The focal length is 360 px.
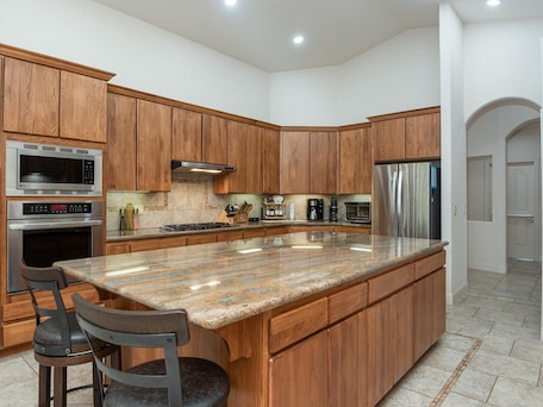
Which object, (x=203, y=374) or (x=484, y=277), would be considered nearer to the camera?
(x=203, y=374)

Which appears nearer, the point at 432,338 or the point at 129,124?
the point at 432,338

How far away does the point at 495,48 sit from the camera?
477 cm

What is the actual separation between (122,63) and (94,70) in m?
0.94

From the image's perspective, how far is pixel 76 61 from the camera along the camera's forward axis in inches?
148

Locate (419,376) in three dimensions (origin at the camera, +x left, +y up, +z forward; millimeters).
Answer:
(-1088, -1271, 2685)

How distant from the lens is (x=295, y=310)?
1.51m

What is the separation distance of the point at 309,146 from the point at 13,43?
4.09 meters

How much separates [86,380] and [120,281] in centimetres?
152

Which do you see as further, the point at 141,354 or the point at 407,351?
the point at 407,351

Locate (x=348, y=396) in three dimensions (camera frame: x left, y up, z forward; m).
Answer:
(-0.39, -0.99, 1.86)

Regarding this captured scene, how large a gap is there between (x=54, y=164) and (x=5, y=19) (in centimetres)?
150

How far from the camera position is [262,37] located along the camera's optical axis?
507 centimetres

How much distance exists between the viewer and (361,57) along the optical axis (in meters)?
5.95

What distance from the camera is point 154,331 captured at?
104 centimetres

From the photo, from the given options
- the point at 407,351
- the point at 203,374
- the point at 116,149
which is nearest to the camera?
the point at 203,374

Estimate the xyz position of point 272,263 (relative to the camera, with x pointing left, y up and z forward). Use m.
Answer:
(0.00, -0.35, 2.07)

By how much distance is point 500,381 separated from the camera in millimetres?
2641

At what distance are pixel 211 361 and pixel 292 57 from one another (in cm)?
523

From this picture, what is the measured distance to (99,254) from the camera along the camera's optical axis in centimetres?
339

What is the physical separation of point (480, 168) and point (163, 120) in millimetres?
5696

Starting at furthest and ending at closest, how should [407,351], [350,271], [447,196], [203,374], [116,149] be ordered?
[447,196] > [116,149] > [407,351] > [350,271] > [203,374]

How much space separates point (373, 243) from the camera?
9.65ft
